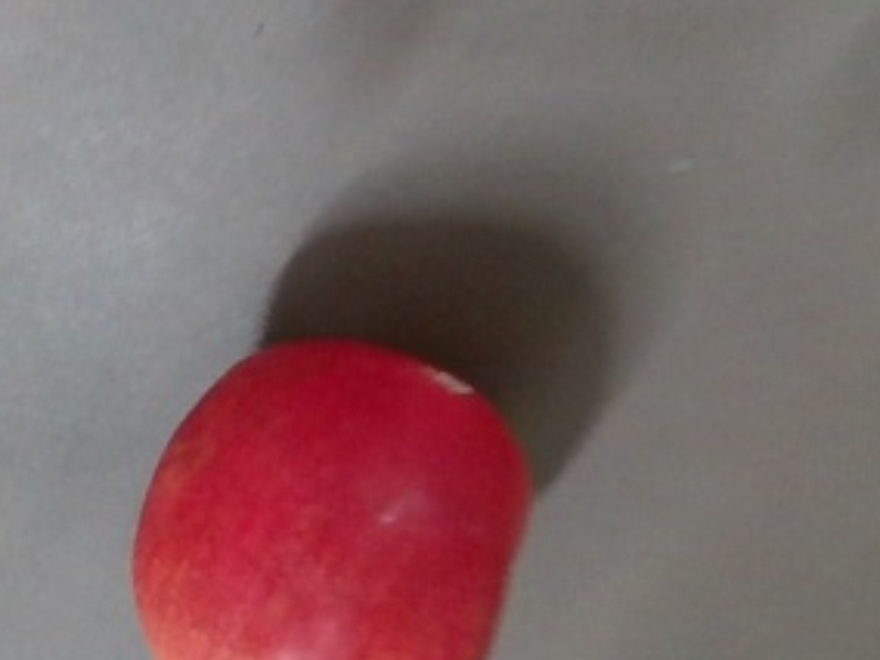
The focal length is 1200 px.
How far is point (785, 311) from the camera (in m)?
0.230
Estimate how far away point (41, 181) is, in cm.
24.3
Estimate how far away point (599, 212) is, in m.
0.227
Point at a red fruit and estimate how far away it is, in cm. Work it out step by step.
Pixel: (336, 512)
Endpoints: (144, 513), (500, 611)
Span in pixels = sqrt((500 - 144)^2 + (611 - 513)^2) = 369 px
Actual span: about 6.5 cm
Depth = focal length * actual span / span in pixels = 1200 * 6.5 / 369 = 21.1 cm
